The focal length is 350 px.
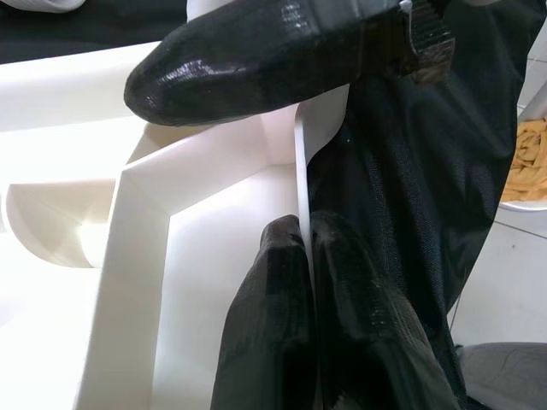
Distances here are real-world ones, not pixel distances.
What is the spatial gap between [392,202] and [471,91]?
64 millimetres

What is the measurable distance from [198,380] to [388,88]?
136 millimetres

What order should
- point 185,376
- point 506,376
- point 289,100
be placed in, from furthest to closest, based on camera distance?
point 506,376 > point 185,376 > point 289,100

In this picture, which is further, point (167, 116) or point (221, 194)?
point (221, 194)

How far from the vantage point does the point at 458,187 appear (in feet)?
0.44

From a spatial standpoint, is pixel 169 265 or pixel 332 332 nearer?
pixel 332 332

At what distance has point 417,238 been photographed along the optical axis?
0.13m

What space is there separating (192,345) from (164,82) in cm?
9.1

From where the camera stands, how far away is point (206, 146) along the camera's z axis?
13.0 centimetres

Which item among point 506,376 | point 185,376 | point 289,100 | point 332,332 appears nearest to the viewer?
point 332,332

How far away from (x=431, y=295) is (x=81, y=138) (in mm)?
173

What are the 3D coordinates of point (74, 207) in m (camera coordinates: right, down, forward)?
(-0.090, 0.002, 0.155)

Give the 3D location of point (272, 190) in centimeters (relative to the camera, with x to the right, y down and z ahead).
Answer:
(-0.2, -0.5, 14.8)

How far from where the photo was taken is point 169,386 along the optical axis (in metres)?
0.12

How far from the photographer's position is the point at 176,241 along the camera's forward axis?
0.15 m

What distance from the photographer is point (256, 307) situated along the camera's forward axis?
62 mm

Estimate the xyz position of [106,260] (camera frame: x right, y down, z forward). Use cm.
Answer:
(-5.4, 1.8, 11.0)

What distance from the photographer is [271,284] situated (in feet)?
0.21

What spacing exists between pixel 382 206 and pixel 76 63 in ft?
0.48

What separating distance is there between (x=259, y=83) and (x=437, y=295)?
9.2 cm

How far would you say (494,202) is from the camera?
13.6cm

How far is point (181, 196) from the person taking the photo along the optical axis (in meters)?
0.15
